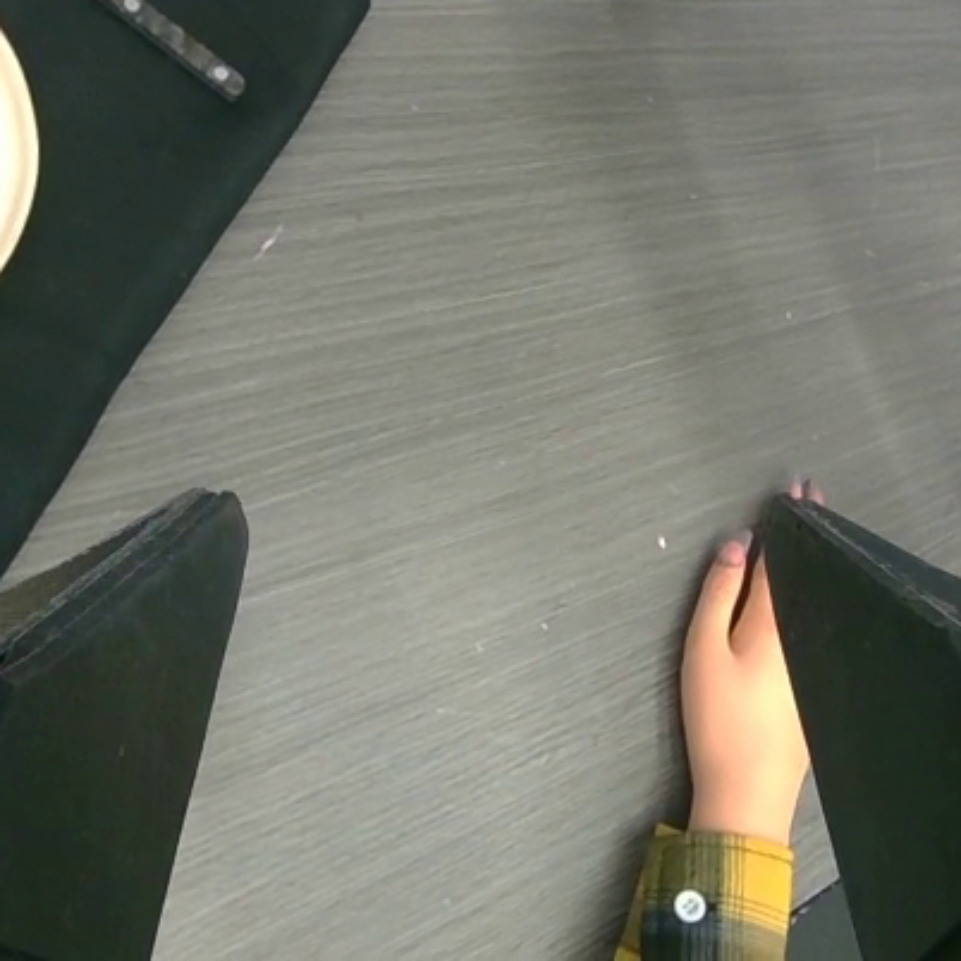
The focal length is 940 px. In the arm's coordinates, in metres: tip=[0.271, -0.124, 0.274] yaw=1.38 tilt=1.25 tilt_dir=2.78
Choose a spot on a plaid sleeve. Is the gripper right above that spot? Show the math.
Plaid sleeve: at (715, 890)
Going straight down, the gripper lands at: (215, 628)
Gap right in the image ≈ 0.204 m
Gap up in the image ≈ -0.103 m
Image right, in the arm's axes = (cos(yaw), sin(yaw)) = (cos(1.38), sin(1.38)) = (0.190, 0.982)
Image up, in the arm's axes = (-sin(yaw), cos(yaw)) = (-0.982, 0.190)
Move = gap right * image right + gap up * image up = 0.204 * (0.190, 0.982) + (-0.103) * (-0.982, 0.190) = (0.140, 0.181) m
Goal = tip + move = (0.271, -0.124) + (0.140, 0.181) = (0.411, 0.057) m
Distance to move = sqrt(0.140^2 + 0.181^2) = 0.229 m
Lined up (within 0.02 m)? 0.229 >= 0.02, so no
